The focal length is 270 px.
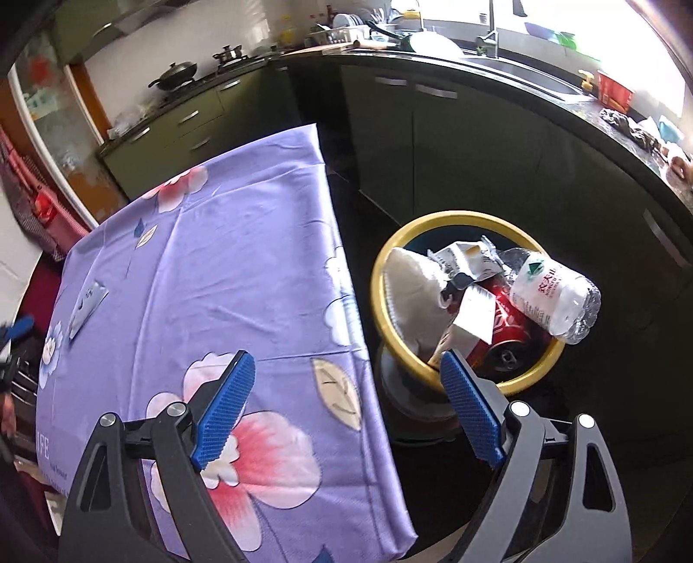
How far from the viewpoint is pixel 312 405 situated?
0.571 feet

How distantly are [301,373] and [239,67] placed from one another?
1890 mm

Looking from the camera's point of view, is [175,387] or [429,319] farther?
[429,319]

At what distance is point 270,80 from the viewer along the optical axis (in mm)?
1325

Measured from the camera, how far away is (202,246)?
291 millimetres

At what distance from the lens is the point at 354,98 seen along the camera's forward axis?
0.832 m

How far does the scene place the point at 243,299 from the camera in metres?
0.237

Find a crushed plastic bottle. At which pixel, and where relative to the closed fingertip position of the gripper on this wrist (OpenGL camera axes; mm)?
(555, 299), offset (190, 24, -58)

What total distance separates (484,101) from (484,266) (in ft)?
1.401

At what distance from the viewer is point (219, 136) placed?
1.446 meters

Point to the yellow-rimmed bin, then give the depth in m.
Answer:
[377,277], 0.278 m

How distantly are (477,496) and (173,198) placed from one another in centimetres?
109.0

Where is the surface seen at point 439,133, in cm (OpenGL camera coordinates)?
(25.8, 41.2, -60.7)

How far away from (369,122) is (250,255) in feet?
2.788

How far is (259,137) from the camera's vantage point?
160.0 centimetres

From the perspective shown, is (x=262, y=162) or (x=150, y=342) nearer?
(x=150, y=342)

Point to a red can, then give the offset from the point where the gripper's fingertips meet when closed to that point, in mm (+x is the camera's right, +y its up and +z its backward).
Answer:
[503,333], offset (168, -14, -116)

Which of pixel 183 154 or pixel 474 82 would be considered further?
pixel 183 154

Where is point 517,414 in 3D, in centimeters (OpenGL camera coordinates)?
(5.5, -4.1, -6.4)

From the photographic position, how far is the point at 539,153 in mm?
376
